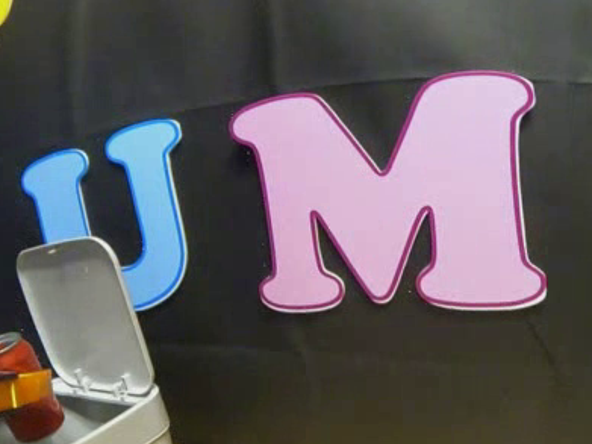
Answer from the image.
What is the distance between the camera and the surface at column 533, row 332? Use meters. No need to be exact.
0.51 m.
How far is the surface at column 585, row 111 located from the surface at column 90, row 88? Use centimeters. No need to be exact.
67 cm.
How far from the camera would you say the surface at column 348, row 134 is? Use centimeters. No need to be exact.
56 cm.
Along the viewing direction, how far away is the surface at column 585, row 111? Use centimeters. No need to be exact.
46 cm.
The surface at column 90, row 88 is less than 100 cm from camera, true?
Yes.
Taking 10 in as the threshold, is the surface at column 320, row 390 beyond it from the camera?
Yes.
